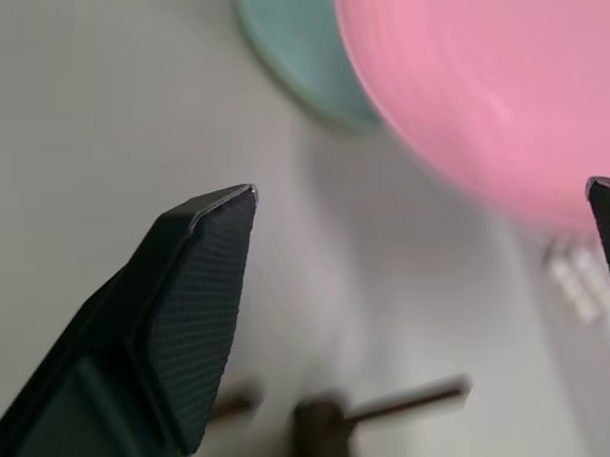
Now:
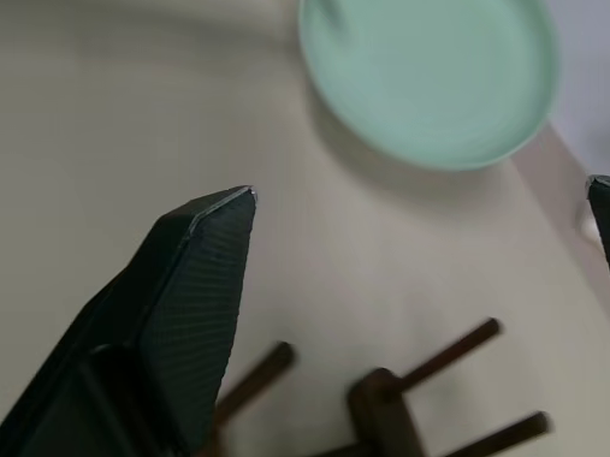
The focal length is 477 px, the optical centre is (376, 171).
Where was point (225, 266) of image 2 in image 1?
on the gripper
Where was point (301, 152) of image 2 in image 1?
[291, 152]
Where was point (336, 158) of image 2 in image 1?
[325, 164]
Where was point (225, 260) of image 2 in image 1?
on the gripper
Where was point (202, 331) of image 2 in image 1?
on the gripper
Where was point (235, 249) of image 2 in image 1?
on the gripper
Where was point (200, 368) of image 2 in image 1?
on the gripper
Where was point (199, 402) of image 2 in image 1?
on the gripper
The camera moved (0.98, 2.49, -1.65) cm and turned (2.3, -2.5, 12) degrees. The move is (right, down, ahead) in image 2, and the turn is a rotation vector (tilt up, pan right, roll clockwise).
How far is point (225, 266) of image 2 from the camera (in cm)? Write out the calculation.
Match in image 1: it moves with the camera, so can't triangulate
Depth ≈ 8.3 cm
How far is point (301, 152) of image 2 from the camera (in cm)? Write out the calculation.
Match in image 1: (291, 152)
Lens distortion: small
Corrected for the turn = (291, 152) rotated by (-2.3, 2.5, -12) degrees = (312, 187)
Disparity in y = 187 - 152 = 35 px
Pixels from centre = 187 - 171 = 16 px
Depth = (focal length * move down - pixels from centre * move ahead) / disparity = (477 * 2.49 - 16 * (-1.65)) / 35 = (1187.73 - (-26.4)) / 35 = 1214.13 / 35 = 34.7 cm
